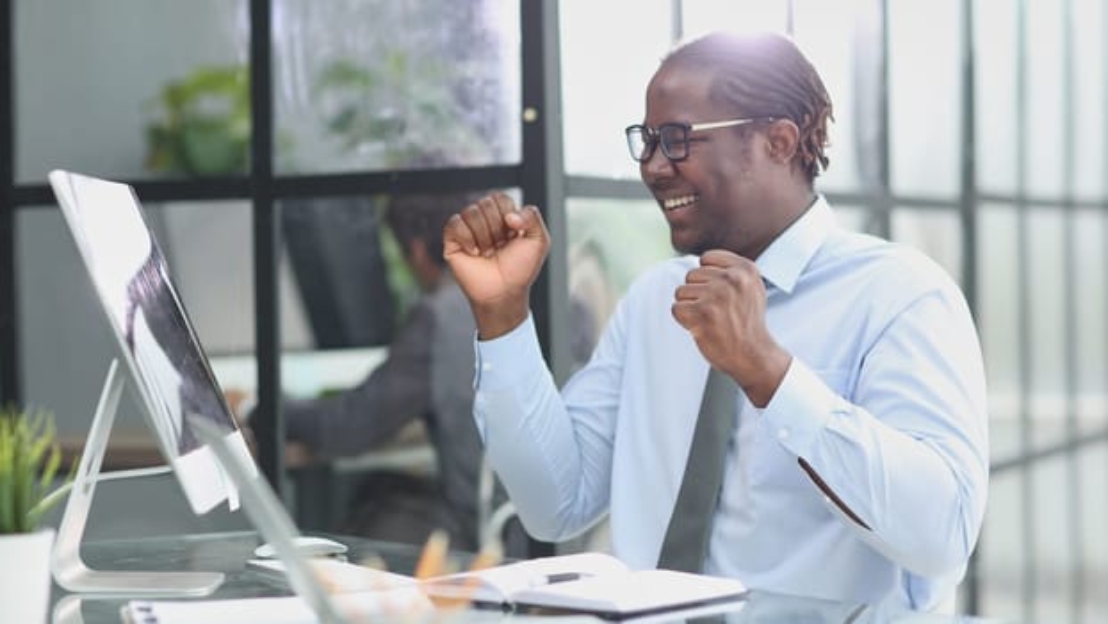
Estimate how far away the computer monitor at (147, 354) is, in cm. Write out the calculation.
Edge pixels: (131, 186), (133, 594)
True size ≈ 37.8 cm
Size in the image = √((133 - 131)² + (594 - 186)²) = 408 px
Focal length ≈ 2810 px
Depth = focal length × true size / size in the image = 2810 × 37.8 / 408 = 260.3 cm
